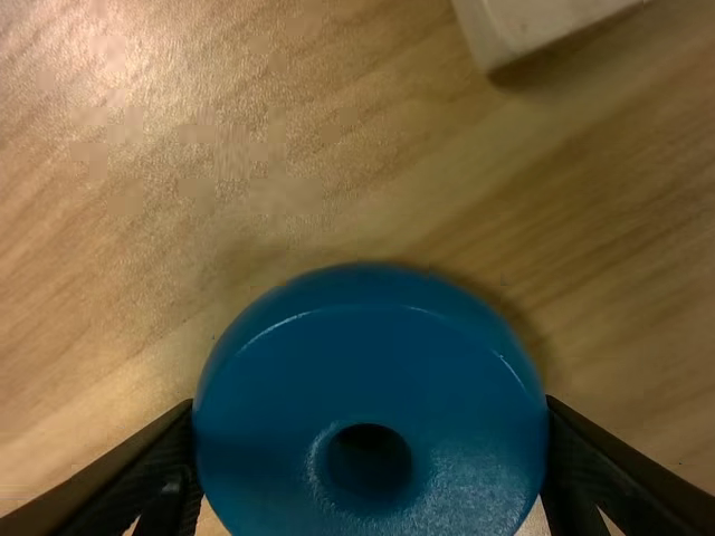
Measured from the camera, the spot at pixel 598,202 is 8 cm away.
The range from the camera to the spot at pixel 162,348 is 9 cm.
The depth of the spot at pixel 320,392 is 7 cm.
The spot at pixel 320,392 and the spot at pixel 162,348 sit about 4 cm from each other.
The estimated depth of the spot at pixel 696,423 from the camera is 9 cm.
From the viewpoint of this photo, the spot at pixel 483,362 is 7 cm away.
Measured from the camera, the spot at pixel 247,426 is 7 cm away.
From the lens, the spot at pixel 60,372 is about 10 cm away.
